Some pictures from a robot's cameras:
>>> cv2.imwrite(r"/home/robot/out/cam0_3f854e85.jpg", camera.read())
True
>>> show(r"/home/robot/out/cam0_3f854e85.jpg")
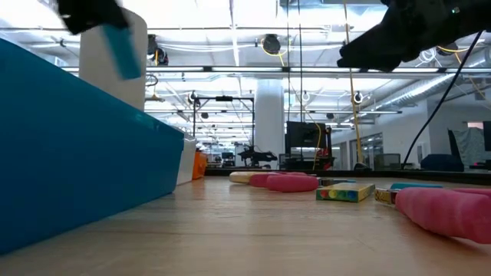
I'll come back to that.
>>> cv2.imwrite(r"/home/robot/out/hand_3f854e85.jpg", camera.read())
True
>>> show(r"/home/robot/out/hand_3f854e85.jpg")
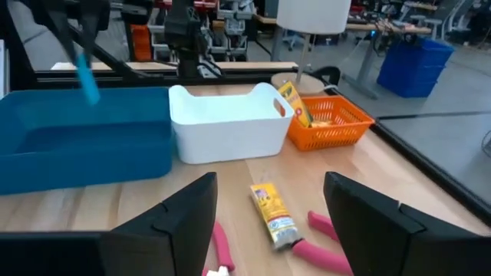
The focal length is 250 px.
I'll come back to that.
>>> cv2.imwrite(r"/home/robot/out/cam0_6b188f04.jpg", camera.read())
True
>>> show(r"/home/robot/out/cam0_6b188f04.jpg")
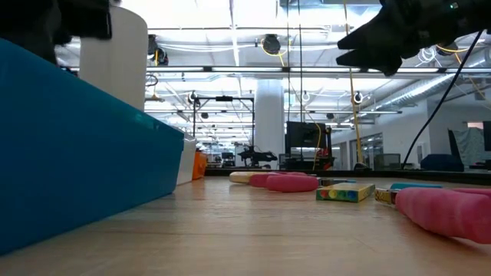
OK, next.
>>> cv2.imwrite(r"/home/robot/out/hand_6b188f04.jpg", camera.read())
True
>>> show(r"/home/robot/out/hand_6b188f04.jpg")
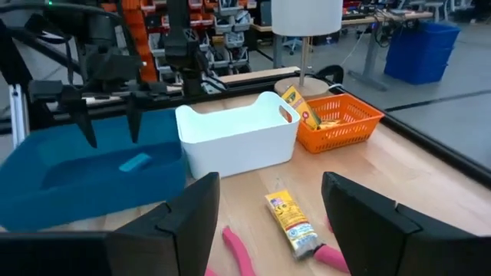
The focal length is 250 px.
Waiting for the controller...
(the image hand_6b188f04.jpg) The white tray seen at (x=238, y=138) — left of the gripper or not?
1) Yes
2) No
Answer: 1
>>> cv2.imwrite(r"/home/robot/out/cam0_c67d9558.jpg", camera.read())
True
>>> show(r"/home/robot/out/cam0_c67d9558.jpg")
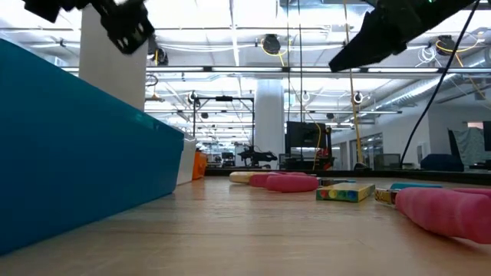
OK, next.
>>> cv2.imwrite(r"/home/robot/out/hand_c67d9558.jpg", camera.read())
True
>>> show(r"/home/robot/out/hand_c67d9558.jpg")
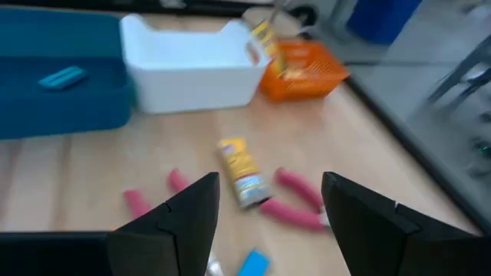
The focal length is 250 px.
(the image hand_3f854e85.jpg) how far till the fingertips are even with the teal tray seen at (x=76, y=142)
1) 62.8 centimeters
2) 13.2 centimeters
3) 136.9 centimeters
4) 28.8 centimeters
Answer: 4
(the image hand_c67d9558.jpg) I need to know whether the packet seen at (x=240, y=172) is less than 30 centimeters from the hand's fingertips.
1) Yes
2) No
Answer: 1
